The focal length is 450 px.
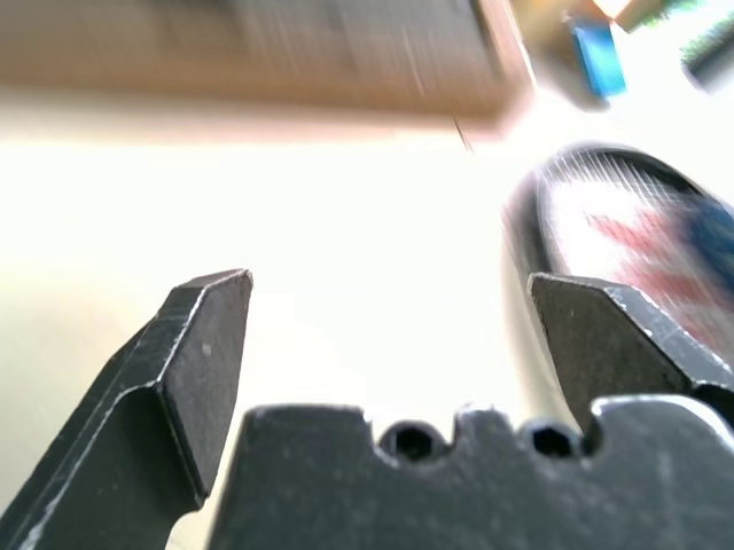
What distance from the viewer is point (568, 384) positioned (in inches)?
3.45

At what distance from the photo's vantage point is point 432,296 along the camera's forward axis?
21.4cm

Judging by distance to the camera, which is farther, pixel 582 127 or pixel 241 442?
pixel 582 127

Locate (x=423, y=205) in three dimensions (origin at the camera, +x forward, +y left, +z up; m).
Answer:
(0.241, -0.033, 0.037)

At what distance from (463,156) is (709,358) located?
0.742 feet

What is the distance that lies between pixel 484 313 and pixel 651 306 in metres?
0.15

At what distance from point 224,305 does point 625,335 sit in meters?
0.07

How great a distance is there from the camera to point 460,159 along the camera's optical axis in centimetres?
26.9

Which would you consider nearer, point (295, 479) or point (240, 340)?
point (295, 479)

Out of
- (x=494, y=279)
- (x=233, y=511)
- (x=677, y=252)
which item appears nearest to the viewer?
(x=233, y=511)

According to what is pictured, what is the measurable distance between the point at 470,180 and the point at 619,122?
0.902 ft

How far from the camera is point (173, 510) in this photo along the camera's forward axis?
0.219 feet

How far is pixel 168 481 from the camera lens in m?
0.07

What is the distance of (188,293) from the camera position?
0.07 metres

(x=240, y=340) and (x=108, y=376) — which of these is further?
(x=240, y=340)

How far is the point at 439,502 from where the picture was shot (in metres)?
0.05

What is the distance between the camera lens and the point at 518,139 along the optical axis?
0.30 meters

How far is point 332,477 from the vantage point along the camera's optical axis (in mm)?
48

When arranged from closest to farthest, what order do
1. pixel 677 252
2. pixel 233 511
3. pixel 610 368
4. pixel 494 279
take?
pixel 233 511 < pixel 610 368 < pixel 494 279 < pixel 677 252

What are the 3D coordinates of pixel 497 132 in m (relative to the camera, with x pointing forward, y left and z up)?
(0.296, -0.089, 0.094)

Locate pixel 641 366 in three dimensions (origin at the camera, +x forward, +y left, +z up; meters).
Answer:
(0.068, -0.042, -0.014)
